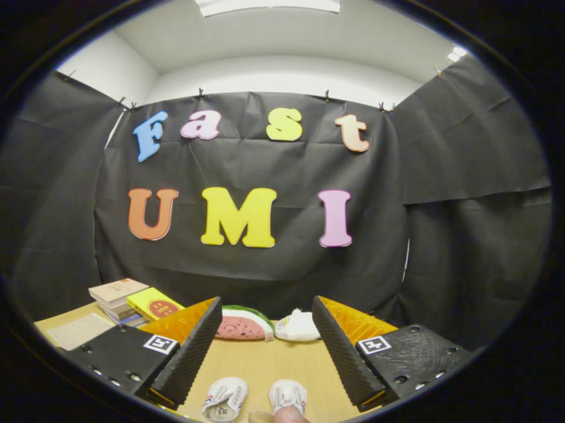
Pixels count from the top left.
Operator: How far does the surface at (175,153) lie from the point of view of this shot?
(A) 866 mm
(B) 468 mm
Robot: A
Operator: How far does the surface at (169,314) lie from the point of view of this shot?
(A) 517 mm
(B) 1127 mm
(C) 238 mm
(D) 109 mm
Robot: A
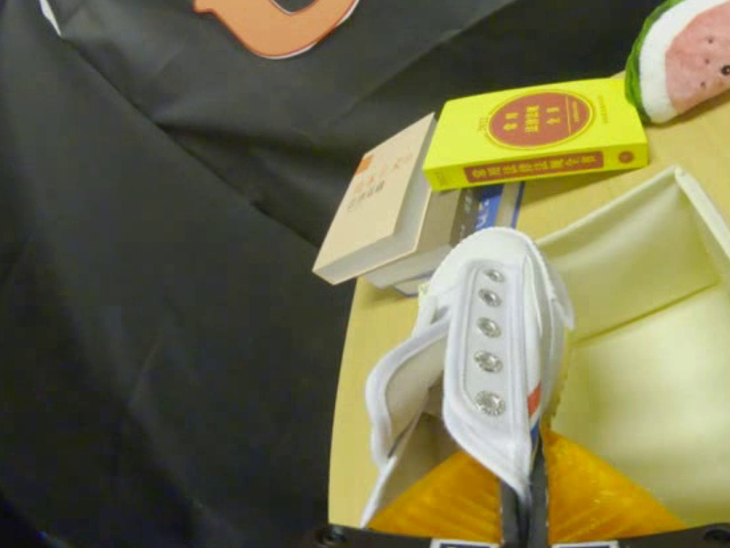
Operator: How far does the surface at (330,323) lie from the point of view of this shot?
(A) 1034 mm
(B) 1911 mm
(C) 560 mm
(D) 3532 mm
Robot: A
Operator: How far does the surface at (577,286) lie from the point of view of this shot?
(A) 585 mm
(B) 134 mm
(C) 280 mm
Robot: C
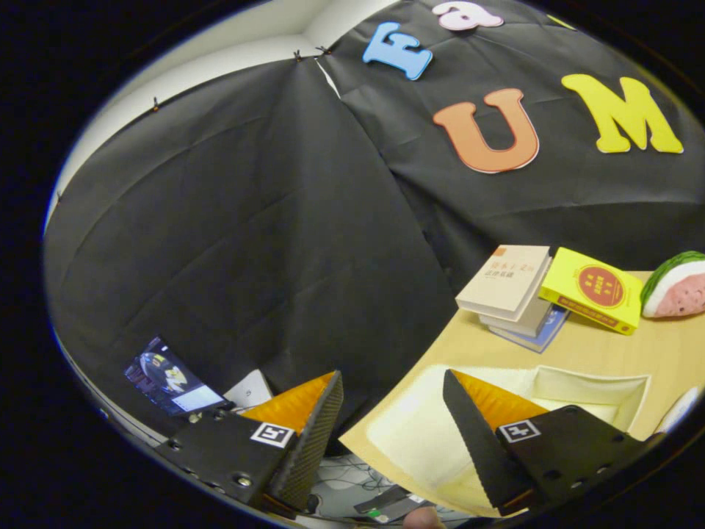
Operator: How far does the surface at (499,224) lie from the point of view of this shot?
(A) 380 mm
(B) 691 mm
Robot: B
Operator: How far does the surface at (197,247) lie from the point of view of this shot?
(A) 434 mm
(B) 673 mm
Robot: B
